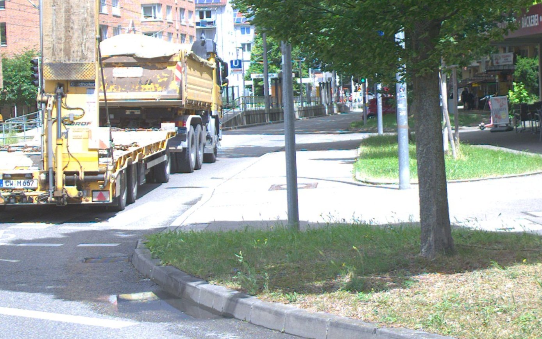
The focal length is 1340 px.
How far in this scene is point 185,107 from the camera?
29.1 metres

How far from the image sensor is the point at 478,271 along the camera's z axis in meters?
10.6

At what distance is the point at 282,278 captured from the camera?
35.9ft

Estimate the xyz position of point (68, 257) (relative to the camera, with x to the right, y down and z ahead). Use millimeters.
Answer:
(-2208, 949, 14582)

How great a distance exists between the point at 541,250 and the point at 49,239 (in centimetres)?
663

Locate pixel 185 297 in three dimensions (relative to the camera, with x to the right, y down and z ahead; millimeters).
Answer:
(-720, 1073, 11321)

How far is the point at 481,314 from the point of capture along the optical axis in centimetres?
883

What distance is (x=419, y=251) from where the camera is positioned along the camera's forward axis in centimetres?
1214

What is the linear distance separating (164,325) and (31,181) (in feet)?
26.6

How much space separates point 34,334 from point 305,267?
8.73 ft

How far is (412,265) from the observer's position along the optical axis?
35.3 feet

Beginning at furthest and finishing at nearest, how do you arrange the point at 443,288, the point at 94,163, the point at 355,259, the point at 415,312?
the point at 94,163, the point at 355,259, the point at 443,288, the point at 415,312

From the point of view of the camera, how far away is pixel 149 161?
21338 mm

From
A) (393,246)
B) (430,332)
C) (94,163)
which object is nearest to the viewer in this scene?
(430,332)

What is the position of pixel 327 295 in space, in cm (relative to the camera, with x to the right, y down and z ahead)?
(42, 94, 1003)

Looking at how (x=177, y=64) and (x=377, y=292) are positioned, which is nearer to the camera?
(x=377, y=292)

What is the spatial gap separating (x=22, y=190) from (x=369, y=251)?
7.03 m

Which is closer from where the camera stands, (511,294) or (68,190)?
(511,294)

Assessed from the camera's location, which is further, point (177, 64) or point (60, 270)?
point (177, 64)

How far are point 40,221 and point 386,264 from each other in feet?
27.9

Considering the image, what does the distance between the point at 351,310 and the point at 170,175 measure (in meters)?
16.9

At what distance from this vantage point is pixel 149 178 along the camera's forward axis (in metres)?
21.9

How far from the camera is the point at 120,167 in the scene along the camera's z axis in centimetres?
1811
